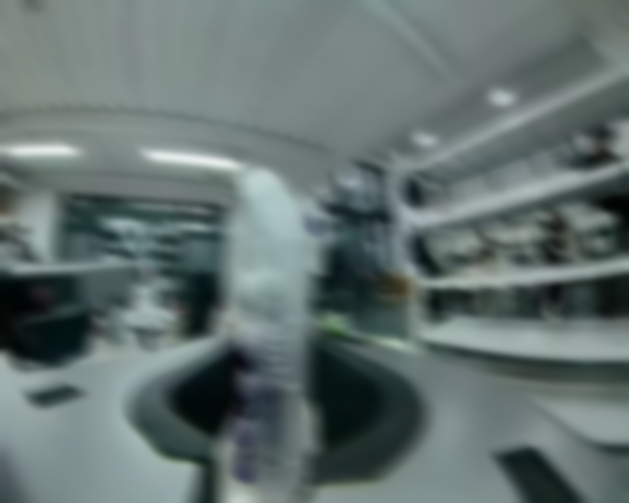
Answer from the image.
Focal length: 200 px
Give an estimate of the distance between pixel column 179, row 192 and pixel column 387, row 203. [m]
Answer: 6.73
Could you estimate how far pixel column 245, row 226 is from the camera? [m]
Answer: 3.99
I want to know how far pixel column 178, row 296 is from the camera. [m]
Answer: 3.32
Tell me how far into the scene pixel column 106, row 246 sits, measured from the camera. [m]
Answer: 2.60
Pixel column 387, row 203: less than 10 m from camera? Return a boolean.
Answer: true
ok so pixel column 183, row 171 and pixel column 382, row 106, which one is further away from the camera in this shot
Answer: pixel column 183, row 171
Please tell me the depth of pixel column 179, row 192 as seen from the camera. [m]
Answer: 3.26
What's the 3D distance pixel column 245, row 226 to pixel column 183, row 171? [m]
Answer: 1.64
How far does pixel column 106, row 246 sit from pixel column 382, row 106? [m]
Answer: 5.04
